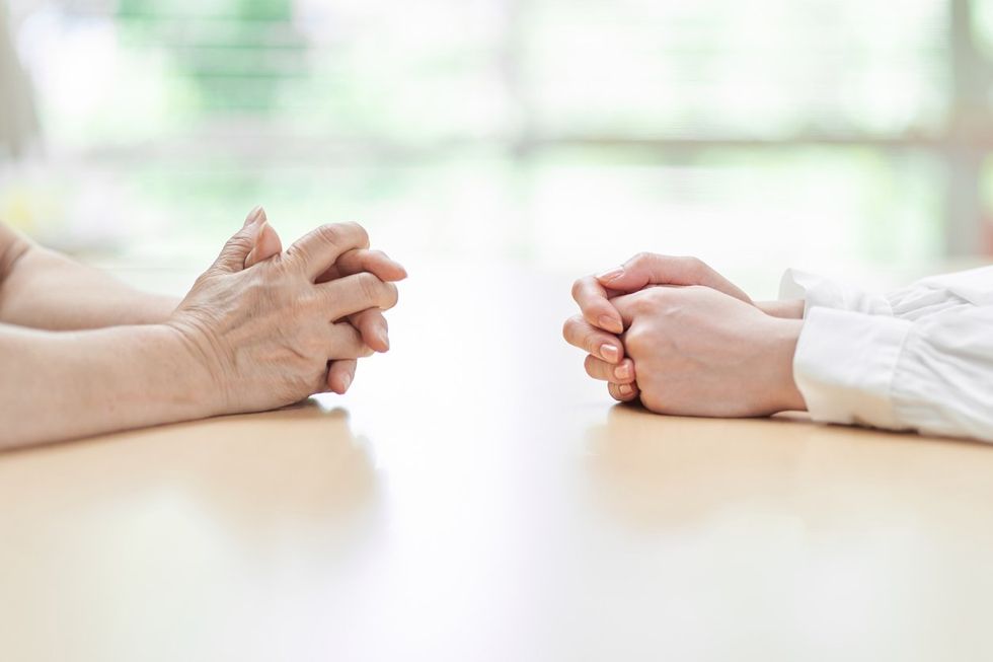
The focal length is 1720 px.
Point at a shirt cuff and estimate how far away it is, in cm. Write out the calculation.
Location: (849, 366)
Edges: (844, 310), (854, 423)
Span in the image = sqrt((854 - 844)^2 + (423 - 310)^2) = 113 px
Real span ≈ 6.3 cm
Depth = focal length * real span / span in the image = 1720 * 6.3 / 113 = 95.9 cm
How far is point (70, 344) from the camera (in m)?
0.936
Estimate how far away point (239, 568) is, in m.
0.769
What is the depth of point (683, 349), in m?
0.990
